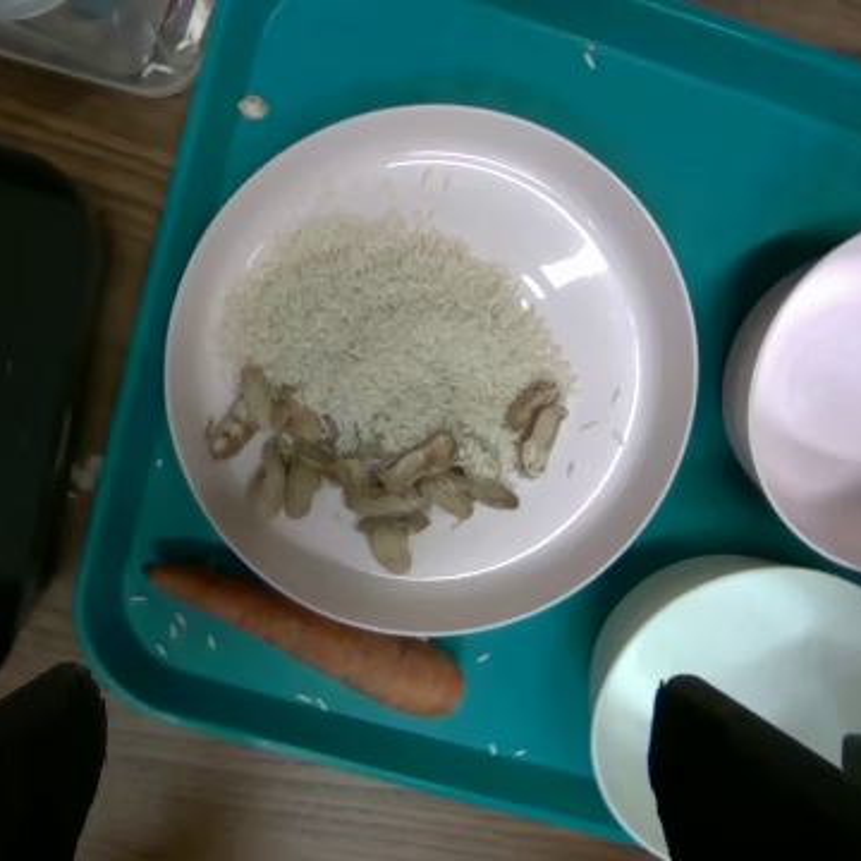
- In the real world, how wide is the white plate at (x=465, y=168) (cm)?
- 18.7 centimetres
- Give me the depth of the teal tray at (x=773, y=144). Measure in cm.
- 27.8 centimetres
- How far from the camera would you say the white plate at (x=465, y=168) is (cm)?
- 27.2 centimetres
